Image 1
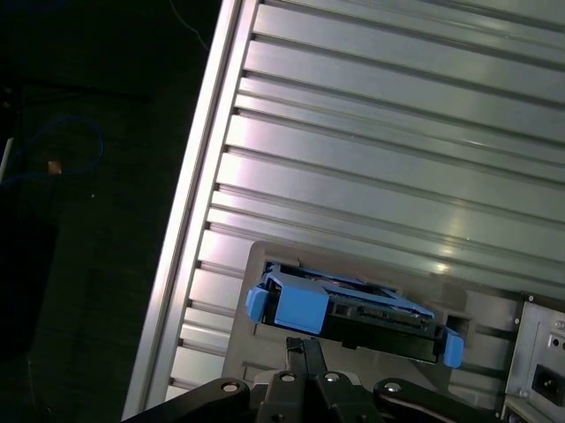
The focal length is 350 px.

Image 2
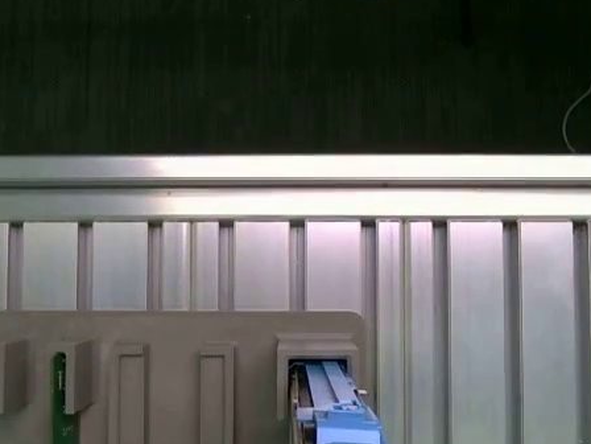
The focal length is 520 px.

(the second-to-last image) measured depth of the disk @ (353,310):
19.3 centimetres.
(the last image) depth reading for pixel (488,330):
28.7 centimetres.
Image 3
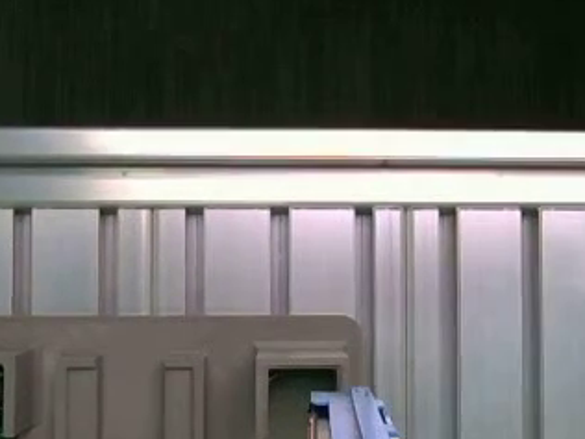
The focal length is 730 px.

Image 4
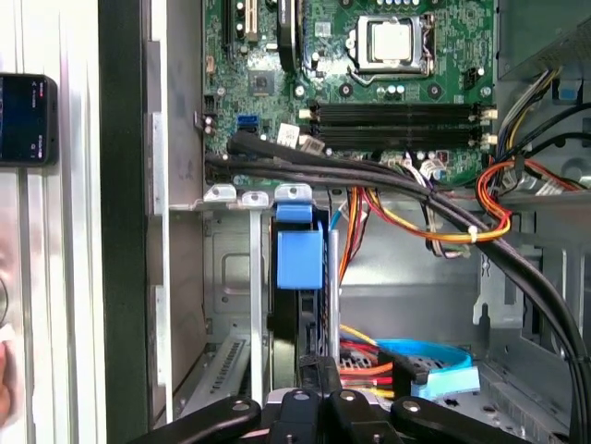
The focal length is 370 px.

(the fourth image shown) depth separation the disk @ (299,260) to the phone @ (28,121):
14.2 centimetres.
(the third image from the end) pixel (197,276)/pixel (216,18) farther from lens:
Pixel (216,18).
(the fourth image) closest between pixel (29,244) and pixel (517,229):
Pixel (517,229).
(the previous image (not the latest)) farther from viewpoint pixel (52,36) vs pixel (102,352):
Pixel (52,36).
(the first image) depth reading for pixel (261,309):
18.8 centimetres.
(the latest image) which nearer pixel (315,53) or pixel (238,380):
Pixel (238,380).
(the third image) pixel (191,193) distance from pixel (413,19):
92.5 centimetres.
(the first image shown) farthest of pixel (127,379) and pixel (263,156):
Pixel (127,379).
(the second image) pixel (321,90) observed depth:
112.6 centimetres.
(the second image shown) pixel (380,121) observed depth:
111.7 centimetres.
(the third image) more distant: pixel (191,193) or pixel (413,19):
Pixel (413,19).
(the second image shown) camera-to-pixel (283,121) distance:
111.5 centimetres.
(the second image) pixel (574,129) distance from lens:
112.1 centimetres.
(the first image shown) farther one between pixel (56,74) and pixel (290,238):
Pixel (56,74).
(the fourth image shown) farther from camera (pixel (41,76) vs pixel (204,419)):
Pixel (41,76).
